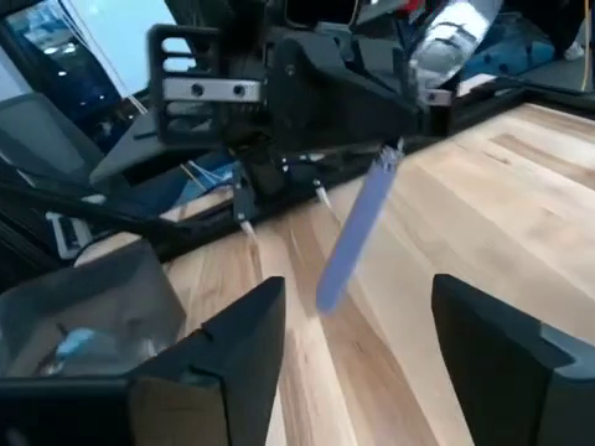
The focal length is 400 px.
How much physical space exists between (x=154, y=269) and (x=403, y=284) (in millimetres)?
234

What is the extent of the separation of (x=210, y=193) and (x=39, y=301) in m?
0.300

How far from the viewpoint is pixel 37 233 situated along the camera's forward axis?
2472 mm

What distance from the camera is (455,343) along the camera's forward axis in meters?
0.087

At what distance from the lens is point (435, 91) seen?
0.243m

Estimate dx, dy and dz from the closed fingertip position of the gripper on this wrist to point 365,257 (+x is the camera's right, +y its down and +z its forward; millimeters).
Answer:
(49, 15, 282)

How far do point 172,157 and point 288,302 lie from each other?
2.068 ft

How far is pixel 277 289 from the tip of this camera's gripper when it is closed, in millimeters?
27

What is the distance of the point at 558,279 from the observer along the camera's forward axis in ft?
0.906

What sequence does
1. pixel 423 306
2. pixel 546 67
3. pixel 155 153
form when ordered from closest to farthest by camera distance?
pixel 423 306
pixel 155 153
pixel 546 67

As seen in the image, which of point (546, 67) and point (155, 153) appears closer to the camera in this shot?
point (155, 153)

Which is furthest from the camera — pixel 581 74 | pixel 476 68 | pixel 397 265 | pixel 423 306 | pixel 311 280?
pixel 476 68

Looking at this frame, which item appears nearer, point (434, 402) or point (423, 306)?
point (434, 402)

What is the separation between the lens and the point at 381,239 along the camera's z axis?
0.402 meters

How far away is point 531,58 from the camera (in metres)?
2.950

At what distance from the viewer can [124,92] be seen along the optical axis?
298.9 centimetres

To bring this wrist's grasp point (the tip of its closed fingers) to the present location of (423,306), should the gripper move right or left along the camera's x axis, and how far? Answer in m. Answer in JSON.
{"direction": "right", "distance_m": 0.081}

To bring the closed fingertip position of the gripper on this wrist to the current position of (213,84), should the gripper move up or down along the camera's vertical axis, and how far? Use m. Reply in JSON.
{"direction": "up", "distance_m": 0.086}

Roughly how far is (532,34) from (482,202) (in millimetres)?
3247

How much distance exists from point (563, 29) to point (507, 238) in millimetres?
3119

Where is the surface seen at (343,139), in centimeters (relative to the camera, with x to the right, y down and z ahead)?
(2.2, -3.9, 18.5)

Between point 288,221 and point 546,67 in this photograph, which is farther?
point 546,67

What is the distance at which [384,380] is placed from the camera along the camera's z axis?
10.56 inches

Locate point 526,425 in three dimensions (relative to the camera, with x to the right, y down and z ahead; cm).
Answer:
(3.7, 3.3, 6.3)

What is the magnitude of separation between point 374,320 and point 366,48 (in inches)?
8.02

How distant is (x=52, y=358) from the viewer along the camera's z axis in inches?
17.17

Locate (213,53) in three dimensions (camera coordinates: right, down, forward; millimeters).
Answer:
(-42, -85, 204)
